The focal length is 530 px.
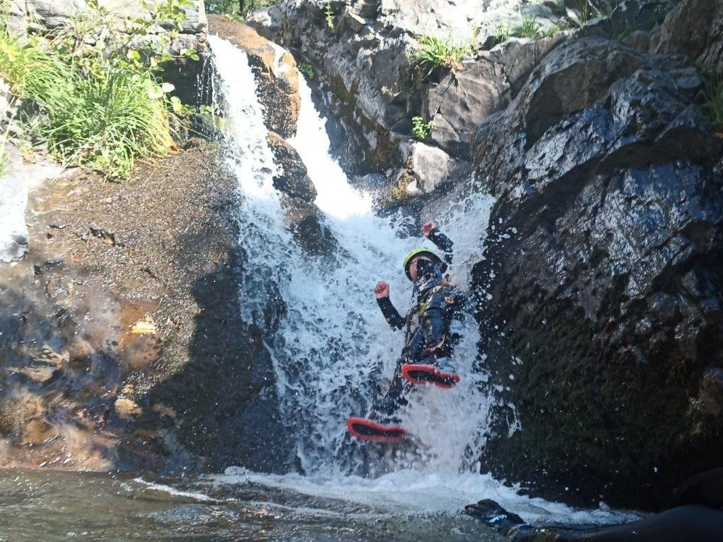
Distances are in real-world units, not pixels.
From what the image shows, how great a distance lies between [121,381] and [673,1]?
7.21 meters

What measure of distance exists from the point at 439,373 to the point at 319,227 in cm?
288

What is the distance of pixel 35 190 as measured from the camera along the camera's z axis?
17.1 ft

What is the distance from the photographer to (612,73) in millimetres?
5070

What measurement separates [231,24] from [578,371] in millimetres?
8587

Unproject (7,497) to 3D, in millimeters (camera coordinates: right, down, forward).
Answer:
(-1756, 1124, 2615)

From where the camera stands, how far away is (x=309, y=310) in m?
5.45

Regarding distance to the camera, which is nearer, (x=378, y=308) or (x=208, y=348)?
(x=208, y=348)

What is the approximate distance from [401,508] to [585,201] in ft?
9.70

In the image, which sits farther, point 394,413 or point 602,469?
point 394,413

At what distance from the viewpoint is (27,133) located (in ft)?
18.1

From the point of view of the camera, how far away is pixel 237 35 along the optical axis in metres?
8.96

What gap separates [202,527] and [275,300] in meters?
3.00

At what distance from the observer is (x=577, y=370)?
3.92 m

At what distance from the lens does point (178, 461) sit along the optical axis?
386cm

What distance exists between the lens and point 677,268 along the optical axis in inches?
143

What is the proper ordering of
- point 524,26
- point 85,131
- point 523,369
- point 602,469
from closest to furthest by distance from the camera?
point 602,469
point 523,369
point 85,131
point 524,26

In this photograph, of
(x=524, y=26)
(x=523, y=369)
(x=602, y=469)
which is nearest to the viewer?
(x=602, y=469)

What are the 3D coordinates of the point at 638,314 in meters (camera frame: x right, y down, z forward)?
(1.95, 0.30, 3.71)

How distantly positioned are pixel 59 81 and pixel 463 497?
574 centimetres

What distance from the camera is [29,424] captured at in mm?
3752

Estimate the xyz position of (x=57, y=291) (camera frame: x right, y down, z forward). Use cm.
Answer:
(-261, 18, 454)

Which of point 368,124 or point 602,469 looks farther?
point 368,124
